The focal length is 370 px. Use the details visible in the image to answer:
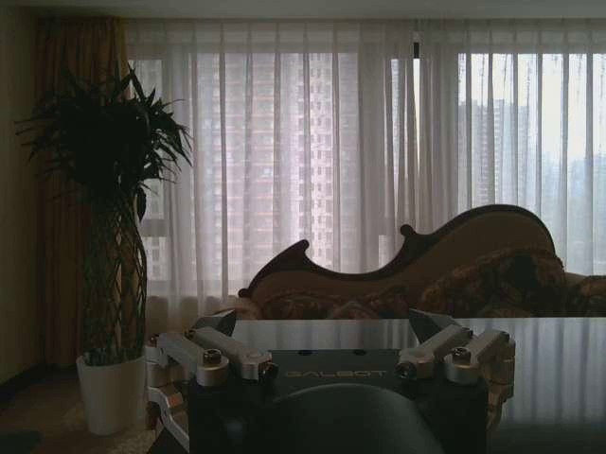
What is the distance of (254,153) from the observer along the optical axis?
2509 mm

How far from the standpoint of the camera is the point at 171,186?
8.266 ft

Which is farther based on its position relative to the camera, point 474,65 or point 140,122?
point 474,65

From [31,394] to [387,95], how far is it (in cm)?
285.6

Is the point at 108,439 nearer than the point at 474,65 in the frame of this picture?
Yes

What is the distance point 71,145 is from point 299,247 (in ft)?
3.884

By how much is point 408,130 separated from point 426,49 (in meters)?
0.575

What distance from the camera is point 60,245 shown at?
2316mm

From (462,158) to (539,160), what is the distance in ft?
1.747

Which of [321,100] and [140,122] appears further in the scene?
[321,100]

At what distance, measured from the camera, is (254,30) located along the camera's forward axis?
2.486 metres

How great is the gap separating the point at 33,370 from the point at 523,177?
3.438 m

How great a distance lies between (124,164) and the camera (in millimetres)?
1754

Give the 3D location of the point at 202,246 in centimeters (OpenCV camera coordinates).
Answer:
(-68.8, 9.6, 252.1)

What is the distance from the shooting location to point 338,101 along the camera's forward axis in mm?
2513

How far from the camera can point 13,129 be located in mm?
2181

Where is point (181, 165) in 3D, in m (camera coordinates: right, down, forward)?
(-0.828, -0.448, 2.515)

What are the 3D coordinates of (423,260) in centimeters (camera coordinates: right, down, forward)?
(62.6, 14.9, 195.2)

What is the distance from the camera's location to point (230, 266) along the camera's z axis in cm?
252.8

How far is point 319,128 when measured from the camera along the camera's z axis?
8.254ft

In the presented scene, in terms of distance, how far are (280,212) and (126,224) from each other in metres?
1.008
